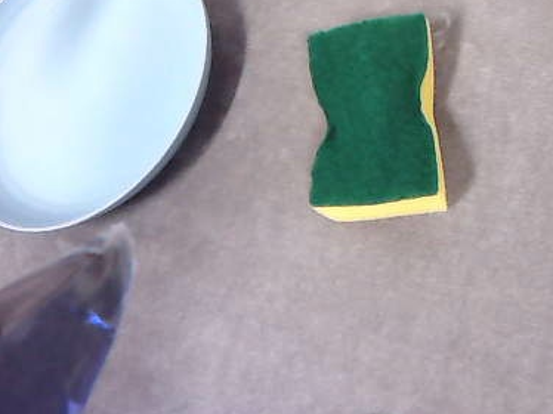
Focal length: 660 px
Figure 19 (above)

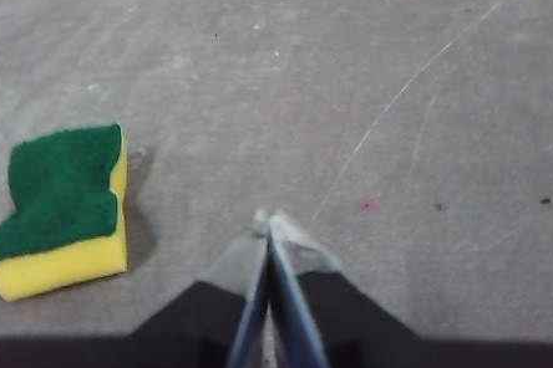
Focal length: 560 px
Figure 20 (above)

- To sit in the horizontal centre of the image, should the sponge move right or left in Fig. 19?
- left
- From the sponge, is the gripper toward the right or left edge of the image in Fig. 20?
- right
